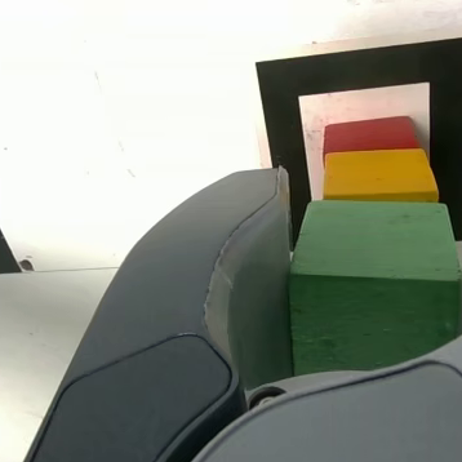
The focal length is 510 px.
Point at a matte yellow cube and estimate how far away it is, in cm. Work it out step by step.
Location: (363, 174)
Endpoints: (325, 175), (432, 175)
Apparent span = 432 - 325 = 107 px
Actual span ≈ 3.9 cm
Depth = focal length · actual span / apparent span = 510 · 3.9 / 107 = 18.6 cm
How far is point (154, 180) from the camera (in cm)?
27.3
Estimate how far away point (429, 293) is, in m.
0.111
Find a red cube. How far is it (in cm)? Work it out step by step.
Location: (381, 134)
Endpoints: (325, 142), (414, 131)
Apparent span = √((414 - 325)² + (142 - 131)²) = 90 px
Actual span ≈ 4.1 cm
Depth = focal length · actual span / apparent span = 510 · 4.1 / 90 = 23.2 cm
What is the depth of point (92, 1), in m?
0.230
